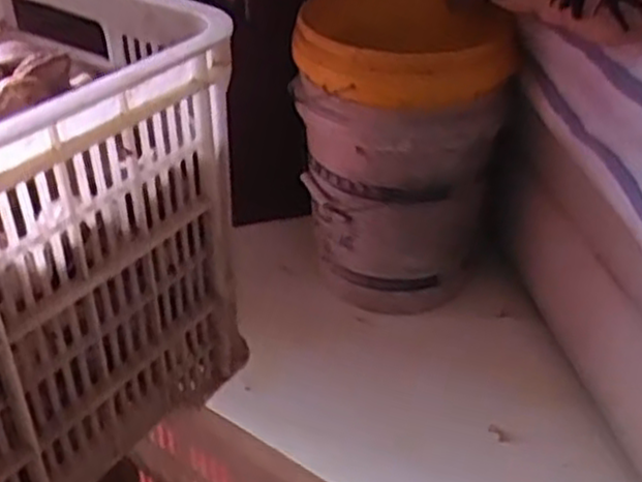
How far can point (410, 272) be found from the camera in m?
1.157

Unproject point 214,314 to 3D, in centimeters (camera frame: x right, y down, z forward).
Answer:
(-8.6, 6.0, 64.5)

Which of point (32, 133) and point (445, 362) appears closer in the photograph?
point (32, 133)

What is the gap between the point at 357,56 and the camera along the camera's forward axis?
0.935m

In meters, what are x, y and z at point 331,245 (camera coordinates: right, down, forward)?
(0.016, 0.007, 1.176)

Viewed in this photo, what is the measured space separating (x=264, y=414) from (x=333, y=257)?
0.842 ft

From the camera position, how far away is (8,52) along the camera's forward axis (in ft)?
2.054

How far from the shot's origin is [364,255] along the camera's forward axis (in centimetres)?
114.2

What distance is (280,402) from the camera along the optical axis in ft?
3.469

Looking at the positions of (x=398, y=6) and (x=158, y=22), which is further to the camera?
(x=398, y=6)

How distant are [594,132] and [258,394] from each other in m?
0.552

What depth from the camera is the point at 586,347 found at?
1046 millimetres

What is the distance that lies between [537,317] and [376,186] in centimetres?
31.3

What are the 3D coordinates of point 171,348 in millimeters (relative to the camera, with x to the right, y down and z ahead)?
(-114, 82, 613)

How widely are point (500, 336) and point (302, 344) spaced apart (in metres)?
0.287

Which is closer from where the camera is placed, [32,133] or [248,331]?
[32,133]

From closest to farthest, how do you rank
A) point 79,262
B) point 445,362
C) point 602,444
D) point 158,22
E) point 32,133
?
point 32,133
point 79,262
point 158,22
point 602,444
point 445,362

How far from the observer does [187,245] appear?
1.924 feet

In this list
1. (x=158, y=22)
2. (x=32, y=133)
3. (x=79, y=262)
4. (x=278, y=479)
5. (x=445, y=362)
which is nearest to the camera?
(x=32, y=133)

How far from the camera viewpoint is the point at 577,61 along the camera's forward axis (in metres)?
0.826

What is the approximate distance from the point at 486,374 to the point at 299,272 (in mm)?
358

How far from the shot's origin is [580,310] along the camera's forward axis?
1.049 meters

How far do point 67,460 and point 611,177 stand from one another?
1.878 feet
